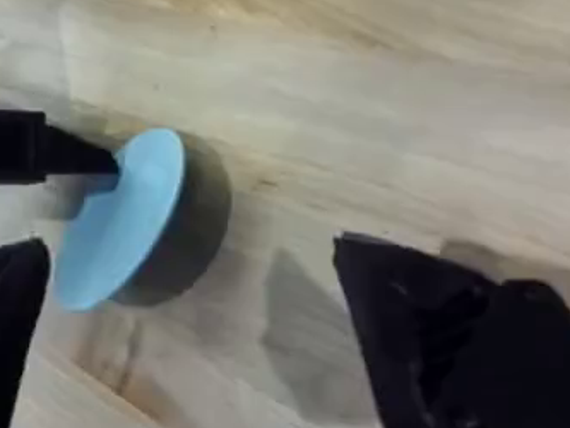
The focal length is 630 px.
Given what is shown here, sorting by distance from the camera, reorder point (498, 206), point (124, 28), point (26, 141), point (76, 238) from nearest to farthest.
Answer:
point (498, 206)
point (26, 141)
point (76, 238)
point (124, 28)

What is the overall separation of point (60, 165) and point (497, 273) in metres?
0.222

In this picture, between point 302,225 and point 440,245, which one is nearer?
point 440,245

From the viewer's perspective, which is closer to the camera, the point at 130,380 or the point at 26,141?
the point at 26,141

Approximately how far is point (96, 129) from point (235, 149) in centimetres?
10.9

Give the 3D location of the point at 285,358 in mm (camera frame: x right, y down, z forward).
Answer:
(-1, 71, 314)

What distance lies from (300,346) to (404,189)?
0.296 feet

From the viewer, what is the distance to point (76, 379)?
372mm

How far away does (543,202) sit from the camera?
0.904 ft

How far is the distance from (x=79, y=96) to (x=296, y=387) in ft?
0.784

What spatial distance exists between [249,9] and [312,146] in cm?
9.4

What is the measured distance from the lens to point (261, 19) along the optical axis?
0.351 metres

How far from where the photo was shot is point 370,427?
0.956 ft

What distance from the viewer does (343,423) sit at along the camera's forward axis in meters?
0.297

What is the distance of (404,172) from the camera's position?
11.91 inches

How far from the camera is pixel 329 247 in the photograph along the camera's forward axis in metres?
0.313

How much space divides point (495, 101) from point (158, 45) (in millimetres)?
201

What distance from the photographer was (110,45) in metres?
0.401

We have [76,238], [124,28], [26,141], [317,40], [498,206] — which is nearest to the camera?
[498,206]

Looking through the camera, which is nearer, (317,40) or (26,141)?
(26,141)

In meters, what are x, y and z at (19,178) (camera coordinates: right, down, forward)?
(-0.141, -0.019, 0.317)

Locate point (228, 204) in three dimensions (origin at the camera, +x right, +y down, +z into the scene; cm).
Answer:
(-3.1, -0.5, 34.2)

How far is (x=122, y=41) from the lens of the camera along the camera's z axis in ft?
1.302
